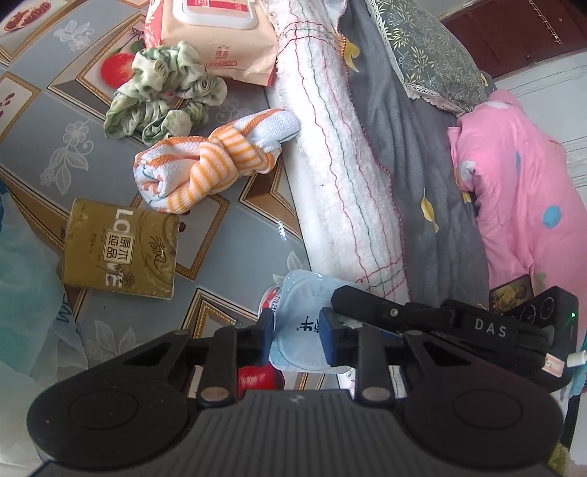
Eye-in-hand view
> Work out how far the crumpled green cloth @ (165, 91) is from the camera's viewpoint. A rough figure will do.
The camera is 149 mm from the crumpled green cloth @ (165, 91).
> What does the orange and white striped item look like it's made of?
It looks like soft, knotted fabric.
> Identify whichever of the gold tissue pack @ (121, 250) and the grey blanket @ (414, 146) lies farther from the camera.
The grey blanket is more distant.
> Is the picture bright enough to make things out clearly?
Yes, it's well lit and fairly clear.
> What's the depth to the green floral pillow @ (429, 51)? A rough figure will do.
Around 336 mm.
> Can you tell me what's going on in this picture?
A black gripper is at a pale blue item on a grey patterned surface, with knotted cloths, packets, a rolled white textile and pillows around it.
